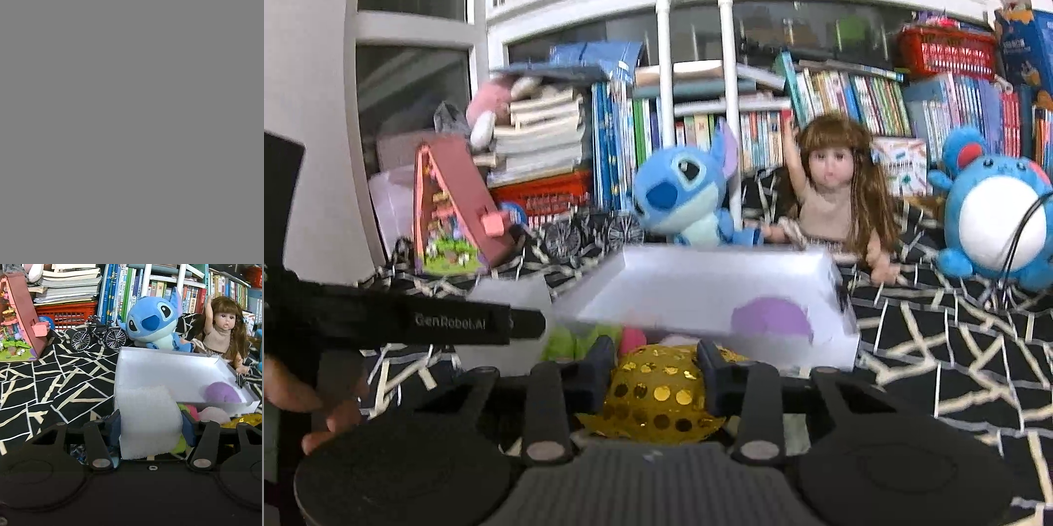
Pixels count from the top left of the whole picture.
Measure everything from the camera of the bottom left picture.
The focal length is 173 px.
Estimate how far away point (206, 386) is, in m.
0.393
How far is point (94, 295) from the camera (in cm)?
44.2
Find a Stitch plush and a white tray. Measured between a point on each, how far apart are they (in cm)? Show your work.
Stitch plush: pixel (154, 321), depth ≈ 42.5 cm
White tray: pixel (172, 369), depth ≈ 44.2 cm
Difference across the image ≈ 13.2 cm
Depth difference = 44.2 - 42.5 = 1.7 cm
Distance = √(difference across the image² + depth difference²) = √(13.2² + 1.7²) = 13.3 cm
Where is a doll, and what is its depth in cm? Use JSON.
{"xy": [223, 328], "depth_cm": 48.9}
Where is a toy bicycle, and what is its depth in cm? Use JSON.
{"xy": [98, 336], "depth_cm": 50.1}
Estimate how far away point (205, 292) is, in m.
0.523
